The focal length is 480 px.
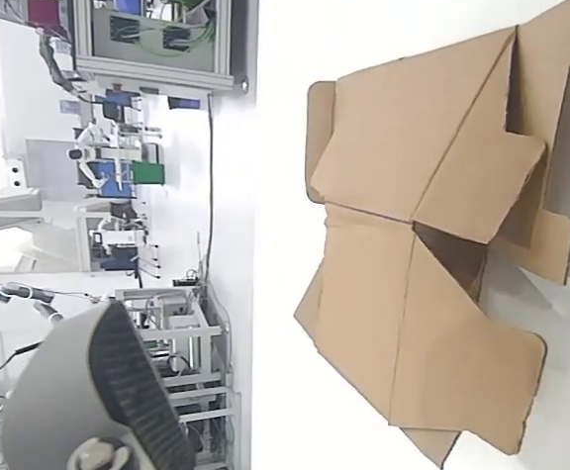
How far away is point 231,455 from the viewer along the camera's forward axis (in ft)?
13.163

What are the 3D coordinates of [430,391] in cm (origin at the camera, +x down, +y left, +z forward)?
(5.3, -4.9, 15.2)

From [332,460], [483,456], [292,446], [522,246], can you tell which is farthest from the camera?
[292,446]

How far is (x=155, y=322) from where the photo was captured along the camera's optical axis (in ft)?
14.979

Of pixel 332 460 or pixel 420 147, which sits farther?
pixel 332 460

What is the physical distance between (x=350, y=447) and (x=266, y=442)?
231 millimetres

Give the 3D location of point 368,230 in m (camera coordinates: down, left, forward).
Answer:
(-0.002, -0.034, 0.194)

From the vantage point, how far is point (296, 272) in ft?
1.331

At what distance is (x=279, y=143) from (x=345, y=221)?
0.234 meters

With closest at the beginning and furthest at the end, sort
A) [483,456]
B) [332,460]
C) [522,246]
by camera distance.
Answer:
[522,246]
[483,456]
[332,460]

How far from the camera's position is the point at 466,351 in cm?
13.9

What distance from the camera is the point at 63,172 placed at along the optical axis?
7592 mm

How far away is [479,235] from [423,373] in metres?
0.053

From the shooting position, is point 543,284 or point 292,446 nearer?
point 543,284

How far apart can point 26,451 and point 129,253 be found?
8359mm

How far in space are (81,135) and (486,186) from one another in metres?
7.773

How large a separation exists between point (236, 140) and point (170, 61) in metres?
0.600

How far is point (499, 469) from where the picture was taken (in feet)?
0.564

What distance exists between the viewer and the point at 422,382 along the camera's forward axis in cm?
15.7

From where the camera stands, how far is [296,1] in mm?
392

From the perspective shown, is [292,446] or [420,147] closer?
[420,147]

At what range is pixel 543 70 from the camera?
14.6 centimetres

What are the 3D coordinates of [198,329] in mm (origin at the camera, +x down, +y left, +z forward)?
(757, 698, 3920)
